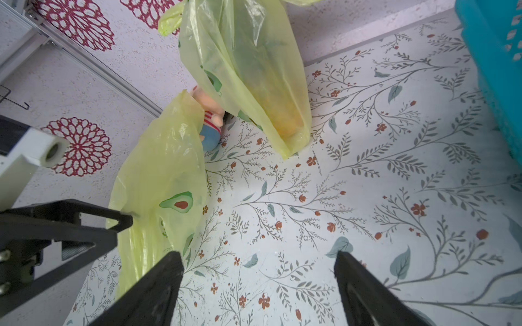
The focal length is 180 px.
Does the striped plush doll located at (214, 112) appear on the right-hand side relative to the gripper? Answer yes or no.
no
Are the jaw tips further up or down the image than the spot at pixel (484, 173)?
down
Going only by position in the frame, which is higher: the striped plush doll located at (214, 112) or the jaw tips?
the striped plush doll located at (214, 112)
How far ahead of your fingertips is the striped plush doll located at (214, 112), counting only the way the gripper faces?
36.8 cm
